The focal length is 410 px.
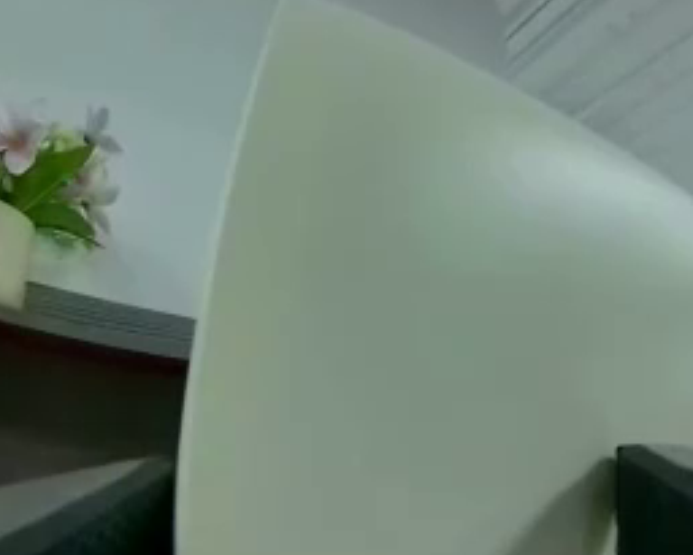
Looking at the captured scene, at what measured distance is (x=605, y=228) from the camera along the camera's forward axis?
11.4 centimetres

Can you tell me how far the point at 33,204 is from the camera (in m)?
0.315

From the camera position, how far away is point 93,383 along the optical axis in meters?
0.380

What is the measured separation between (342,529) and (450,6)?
1340 millimetres

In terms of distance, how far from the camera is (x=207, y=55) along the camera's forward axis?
1.929 feet

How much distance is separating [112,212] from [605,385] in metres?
0.502

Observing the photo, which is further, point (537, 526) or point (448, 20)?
point (448, 20)

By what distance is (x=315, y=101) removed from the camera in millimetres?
108

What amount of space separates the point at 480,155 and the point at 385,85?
35 millimetres

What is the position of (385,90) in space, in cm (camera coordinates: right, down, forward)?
(1.0, -5.5, 11.2)

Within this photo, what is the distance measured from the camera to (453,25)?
1012 mm

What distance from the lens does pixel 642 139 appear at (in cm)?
216.7

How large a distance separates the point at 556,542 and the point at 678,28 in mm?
2435

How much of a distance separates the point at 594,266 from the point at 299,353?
0.298 ft

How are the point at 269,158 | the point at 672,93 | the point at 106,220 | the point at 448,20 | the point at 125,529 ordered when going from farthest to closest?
the point at 672,93
the point at 448,20
the point at 106,220
the point at 269,158
the point at 125,529

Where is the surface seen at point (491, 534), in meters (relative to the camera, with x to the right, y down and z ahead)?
(0.036, 0.069, 0.094)

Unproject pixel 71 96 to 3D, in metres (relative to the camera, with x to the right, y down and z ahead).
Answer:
(-0.365, -0.230, 0.467)

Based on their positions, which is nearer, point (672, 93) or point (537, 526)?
point (537, 526)

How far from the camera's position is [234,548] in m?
0.082

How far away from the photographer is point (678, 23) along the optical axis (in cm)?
139.2

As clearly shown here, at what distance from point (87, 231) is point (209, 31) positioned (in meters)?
0.424

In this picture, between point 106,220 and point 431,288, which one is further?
point 106,220

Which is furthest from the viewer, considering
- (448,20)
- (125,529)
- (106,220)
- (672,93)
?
(672,93)
